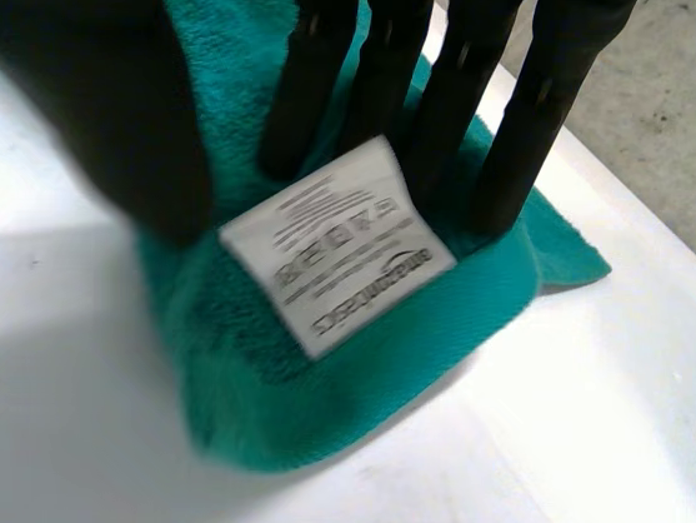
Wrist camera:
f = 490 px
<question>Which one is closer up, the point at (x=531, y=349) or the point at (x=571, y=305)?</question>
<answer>point at (x=531, y=349)</answer>
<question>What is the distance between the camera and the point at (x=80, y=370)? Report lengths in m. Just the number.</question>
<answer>0.102</answer>
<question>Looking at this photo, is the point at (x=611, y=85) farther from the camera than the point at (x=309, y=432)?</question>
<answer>yep</answer>
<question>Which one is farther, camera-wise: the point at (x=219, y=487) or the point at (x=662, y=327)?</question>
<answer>point at (x=662, y=327)</answer>
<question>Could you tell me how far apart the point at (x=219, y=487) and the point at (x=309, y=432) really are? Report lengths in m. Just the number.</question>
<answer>0.024</answer>
